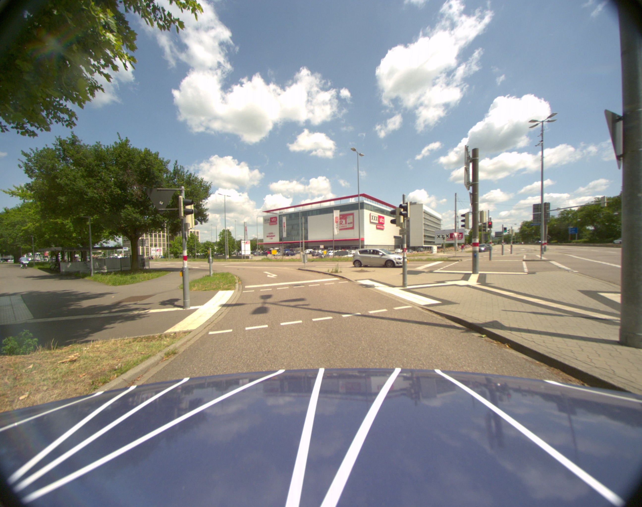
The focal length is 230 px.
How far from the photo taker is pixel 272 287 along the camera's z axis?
10.9 m

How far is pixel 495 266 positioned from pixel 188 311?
18.3 metres

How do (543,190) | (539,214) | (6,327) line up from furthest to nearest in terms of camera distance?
(539,214) > (543,190) > (6,327)

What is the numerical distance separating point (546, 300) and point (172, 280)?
1833 cm

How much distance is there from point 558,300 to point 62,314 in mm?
14649

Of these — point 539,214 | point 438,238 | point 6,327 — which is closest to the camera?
point 6,327

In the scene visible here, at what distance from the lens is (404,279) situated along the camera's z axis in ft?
38.3

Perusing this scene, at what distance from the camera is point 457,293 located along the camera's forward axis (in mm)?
7803

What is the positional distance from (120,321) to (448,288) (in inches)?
425

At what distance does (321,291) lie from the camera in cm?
931

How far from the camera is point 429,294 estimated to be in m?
7.78

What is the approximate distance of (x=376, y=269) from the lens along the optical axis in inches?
668

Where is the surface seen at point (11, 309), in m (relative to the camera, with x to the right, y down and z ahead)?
(-11.12, 1.93, 8.07)

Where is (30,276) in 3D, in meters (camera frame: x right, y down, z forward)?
(-25.77, 1.82, 19.88)

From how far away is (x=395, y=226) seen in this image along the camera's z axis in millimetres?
8479

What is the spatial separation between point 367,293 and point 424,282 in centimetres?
358

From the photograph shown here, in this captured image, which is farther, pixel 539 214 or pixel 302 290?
pixel 539 214

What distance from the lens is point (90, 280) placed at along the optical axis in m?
16.2

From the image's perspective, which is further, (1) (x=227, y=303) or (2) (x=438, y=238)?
(2) (x=438, y=238)

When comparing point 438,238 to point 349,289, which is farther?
point 438,238

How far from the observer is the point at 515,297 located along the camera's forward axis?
22.4 ft

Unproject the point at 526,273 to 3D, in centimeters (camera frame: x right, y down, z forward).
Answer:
(1074, 91, 1187)

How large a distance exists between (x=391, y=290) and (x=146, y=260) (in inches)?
1026
